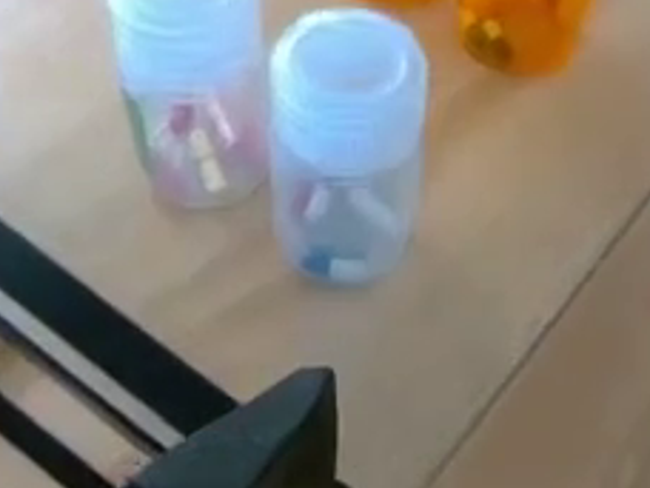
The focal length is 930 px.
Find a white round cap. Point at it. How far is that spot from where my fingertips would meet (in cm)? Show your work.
Where the fingertips would meet: at (551, 418), depth: about 11.0 cm
White round cap: at (349, 61), depth: about 19.7 cm
Ahead = object depth - fingertip depth = 19.7 - 11.0 = 8.7 cm
Right of the fingertips: about -3.5 cm
Down from the fingertips: about -6.1 cm
Distance = sqrt(ahead^2 + right^2 + down^2) = sqrt(8.7^2 + (-3.5)^2 + (-6.1)^2) = 11.2 cm
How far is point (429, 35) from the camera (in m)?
0.285
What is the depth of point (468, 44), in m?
0.280
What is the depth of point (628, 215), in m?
0.257
